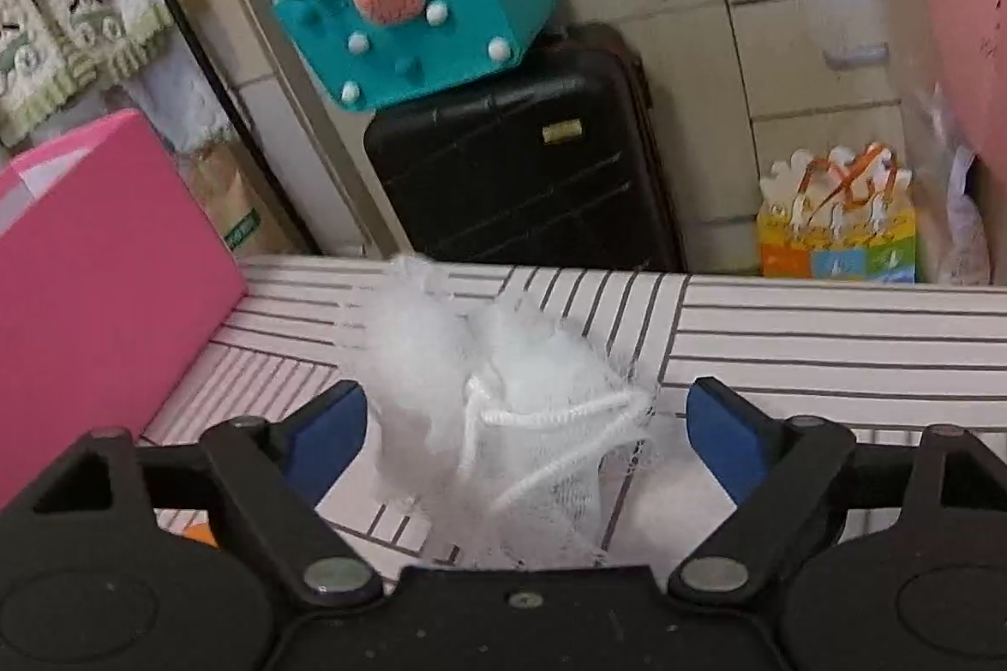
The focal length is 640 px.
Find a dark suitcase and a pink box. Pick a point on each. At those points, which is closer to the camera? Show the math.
Dark suitcase: pixel (534, 163), depth ~ 78.5 cm
Pink box: pixel (58, 310), depth ~ 21.0 cm
Compare the depths: 21.0 < 78.5
Answer: pink box
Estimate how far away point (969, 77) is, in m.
0.508
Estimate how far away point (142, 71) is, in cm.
113.1
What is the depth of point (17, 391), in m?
0.189
